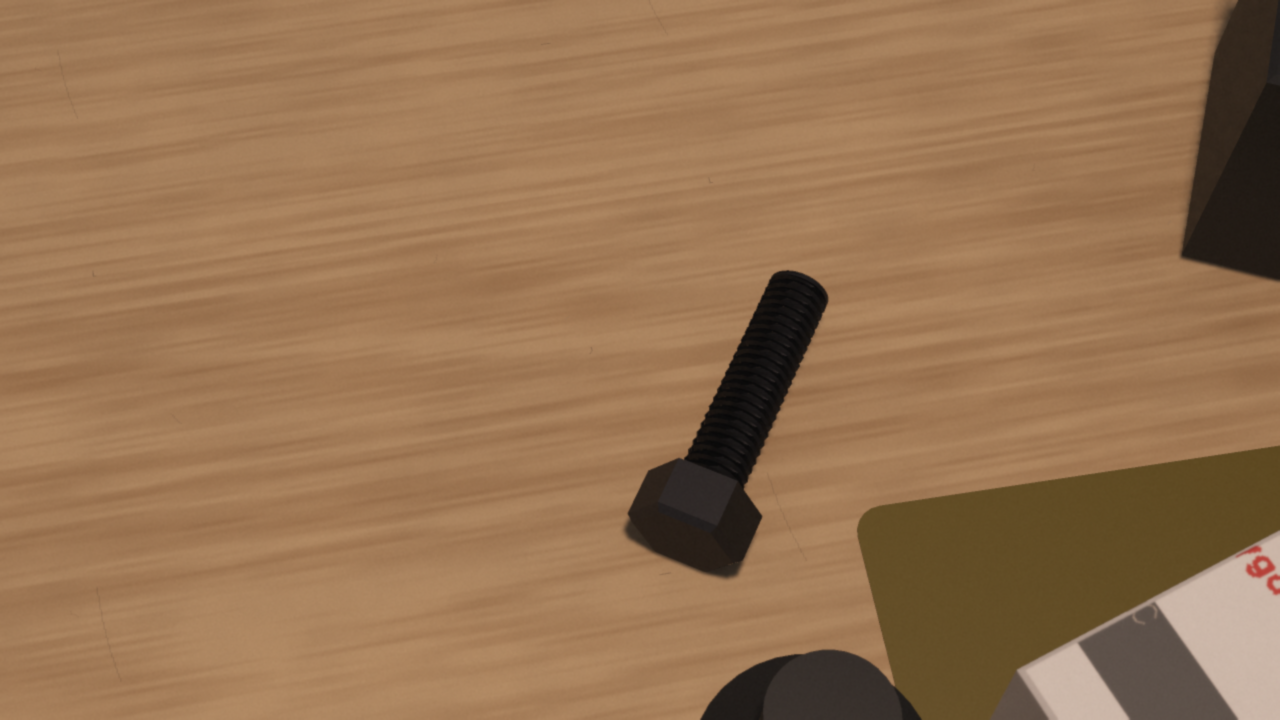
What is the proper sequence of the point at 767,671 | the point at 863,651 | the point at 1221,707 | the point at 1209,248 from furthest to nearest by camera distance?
the point at 1209,248 > the point at 863,651 > the point at 767,671 > the point at 1221,707

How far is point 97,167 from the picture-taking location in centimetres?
64.2

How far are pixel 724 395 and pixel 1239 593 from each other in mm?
307

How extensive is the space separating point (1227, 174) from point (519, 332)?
0.220m

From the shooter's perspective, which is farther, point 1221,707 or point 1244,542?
point 1244,542

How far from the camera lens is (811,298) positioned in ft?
1.959

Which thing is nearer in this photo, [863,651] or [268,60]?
[863,651]

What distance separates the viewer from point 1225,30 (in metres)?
0.663

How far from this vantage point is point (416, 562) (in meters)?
0.576

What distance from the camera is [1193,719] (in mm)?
274

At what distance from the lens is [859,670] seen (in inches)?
16.92

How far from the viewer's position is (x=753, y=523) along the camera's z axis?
0.566 metres

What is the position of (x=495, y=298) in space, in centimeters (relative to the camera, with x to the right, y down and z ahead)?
(-4.5, -1.9, 62.2)

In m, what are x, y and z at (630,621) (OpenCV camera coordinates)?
(-0.003, 0.075, 0.569)

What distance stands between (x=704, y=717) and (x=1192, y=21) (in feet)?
1.142

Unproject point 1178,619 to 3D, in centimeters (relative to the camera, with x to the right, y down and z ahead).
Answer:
(7.7, 3.7, 28.2)

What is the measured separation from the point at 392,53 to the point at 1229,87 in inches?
10.78

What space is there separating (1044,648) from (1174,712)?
0.978ft

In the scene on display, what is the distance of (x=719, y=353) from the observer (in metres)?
0.614

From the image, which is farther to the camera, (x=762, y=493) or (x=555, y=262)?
(x=555, y=262)

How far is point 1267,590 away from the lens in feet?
0.933

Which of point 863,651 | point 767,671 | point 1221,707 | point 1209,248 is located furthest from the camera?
point 1209,248

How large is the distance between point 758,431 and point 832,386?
43mm
